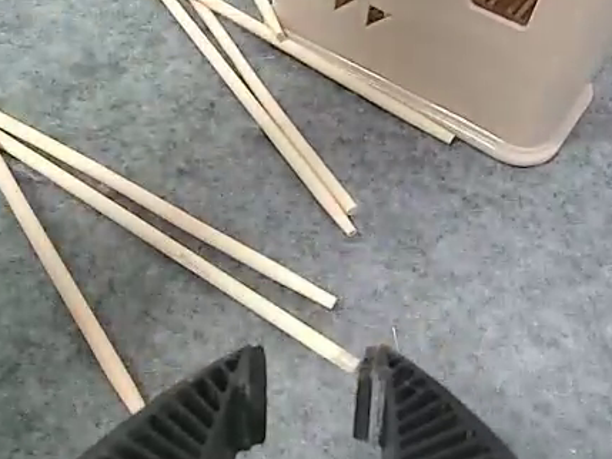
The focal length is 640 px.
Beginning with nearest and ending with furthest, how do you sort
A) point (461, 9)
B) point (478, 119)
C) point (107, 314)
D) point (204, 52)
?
1. point (107, 314)
2. point (461, 9)
3. point (478, 119)
4. point (204, 52)

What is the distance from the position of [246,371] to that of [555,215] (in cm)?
16.7

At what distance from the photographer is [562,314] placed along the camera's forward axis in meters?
0.217

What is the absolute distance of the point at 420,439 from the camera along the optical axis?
0.328 ft

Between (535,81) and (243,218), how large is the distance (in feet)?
0.379

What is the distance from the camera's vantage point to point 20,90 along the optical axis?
263mm

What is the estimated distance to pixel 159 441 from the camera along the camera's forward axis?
9.7cm

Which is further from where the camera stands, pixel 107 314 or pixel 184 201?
pixel 184 201

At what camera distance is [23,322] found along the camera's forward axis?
20.2 centimetres

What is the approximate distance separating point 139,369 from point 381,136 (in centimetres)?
13.3

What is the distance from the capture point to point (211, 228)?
22.7 centimetres

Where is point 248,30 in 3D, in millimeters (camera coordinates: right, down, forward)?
(-26, -91, 296)

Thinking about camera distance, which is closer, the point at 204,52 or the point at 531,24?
the point at 531,24

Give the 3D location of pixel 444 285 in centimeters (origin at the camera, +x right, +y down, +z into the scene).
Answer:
(4.8, 1.9, 22.1)

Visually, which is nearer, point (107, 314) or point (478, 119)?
point (107, 314)

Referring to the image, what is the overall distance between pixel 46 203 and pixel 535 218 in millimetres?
179

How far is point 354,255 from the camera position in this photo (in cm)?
22.6

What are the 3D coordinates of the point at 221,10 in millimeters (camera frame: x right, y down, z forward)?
(-39, -101, 301)

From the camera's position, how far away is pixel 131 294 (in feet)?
0.691

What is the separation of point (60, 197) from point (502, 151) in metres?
0.169

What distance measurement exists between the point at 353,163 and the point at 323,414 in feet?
0.337

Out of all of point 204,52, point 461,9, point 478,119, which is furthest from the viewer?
point 204,52

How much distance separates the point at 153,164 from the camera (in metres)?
0.244
